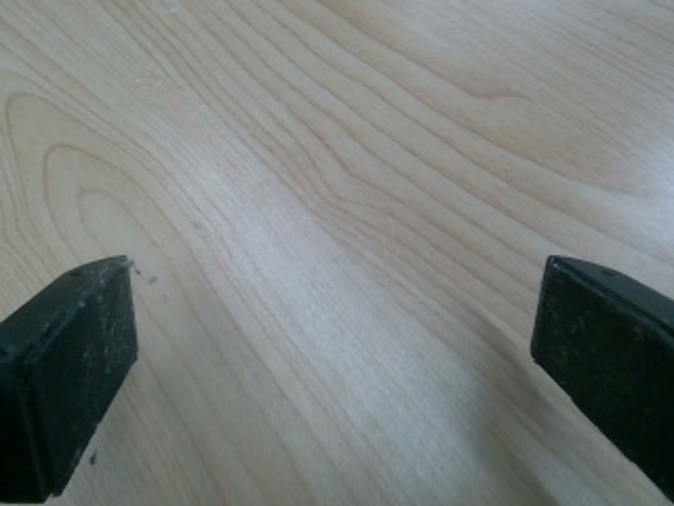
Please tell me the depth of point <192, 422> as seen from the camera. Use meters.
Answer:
0.097
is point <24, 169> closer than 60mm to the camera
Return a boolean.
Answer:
False
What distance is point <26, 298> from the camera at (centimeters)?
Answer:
10.7
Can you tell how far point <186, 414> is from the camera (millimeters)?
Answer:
98
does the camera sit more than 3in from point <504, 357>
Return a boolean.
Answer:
True
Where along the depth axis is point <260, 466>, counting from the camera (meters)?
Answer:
0.094
